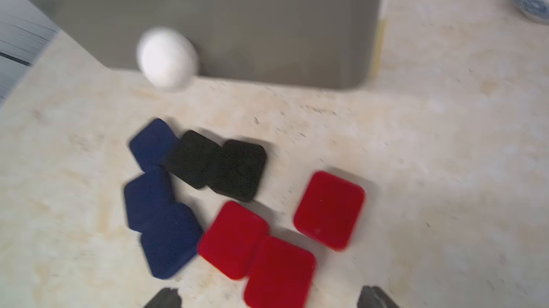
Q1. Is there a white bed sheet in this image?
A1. nope

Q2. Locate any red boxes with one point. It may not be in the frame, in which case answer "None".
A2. 232,239

